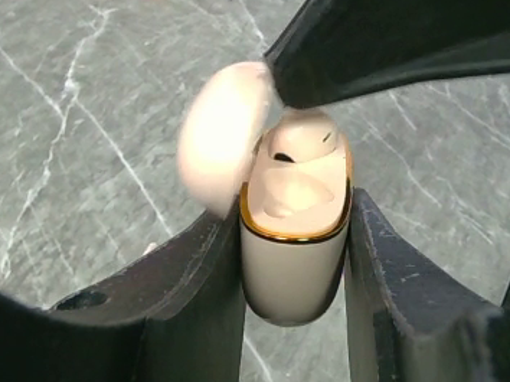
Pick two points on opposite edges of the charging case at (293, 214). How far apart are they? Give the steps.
True size ≈ 5.2 cm
Edges: (218, 72), (335, 292)
Size in the image = √((335 - 218)² + (292 - 72)²) = 249 px
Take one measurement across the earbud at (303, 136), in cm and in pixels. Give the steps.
True size ≈ 1.5 cm
Edges: (271, 136), (337, 136)
Size in the image = 337 - 271 = 66 px
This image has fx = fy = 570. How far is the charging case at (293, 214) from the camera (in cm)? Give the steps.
Distance from the camera = focal length · true size / size in the image = 570 · 5.2 / 249 = 11.9 cm
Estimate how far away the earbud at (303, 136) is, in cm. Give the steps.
Distance from the camera = focal length · true size / size in the image = 570 · 1.5 / 66 = 13.0 cm
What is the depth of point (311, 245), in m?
0.105
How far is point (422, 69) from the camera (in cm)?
12.0
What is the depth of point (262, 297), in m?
0.113
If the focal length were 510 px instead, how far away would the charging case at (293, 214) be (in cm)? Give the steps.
Distance from the camera = focal length · true size / size in the image = 510 · 5.2 / 249 = 10.7 cm
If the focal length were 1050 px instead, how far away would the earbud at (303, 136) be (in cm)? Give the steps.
Distance from the camera = focal length · true size / size in the image = 1050 · 1.5 / 66 = 23.9 cm
